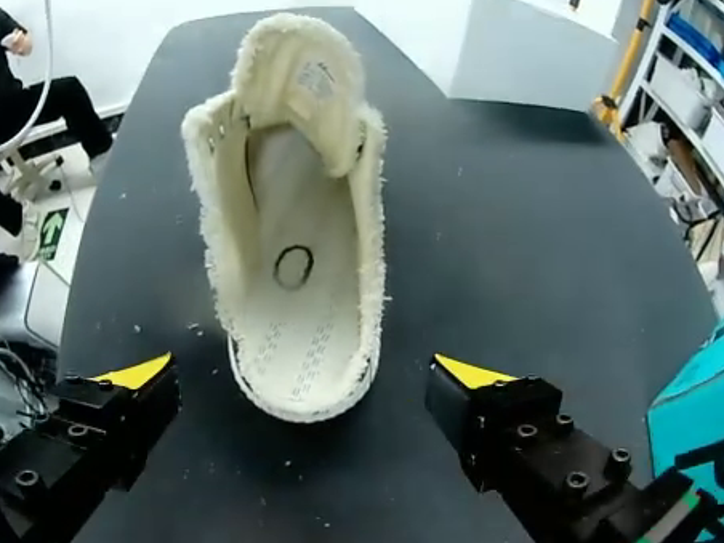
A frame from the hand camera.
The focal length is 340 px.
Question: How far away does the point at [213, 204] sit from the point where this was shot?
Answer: 13.2cm.

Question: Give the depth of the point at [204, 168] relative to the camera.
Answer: 12.6cm.

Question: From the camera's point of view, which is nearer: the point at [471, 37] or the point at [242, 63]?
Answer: The point at [242, 63].

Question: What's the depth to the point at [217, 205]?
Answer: 13.5cm.

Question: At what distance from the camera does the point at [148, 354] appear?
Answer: 16.6cm.

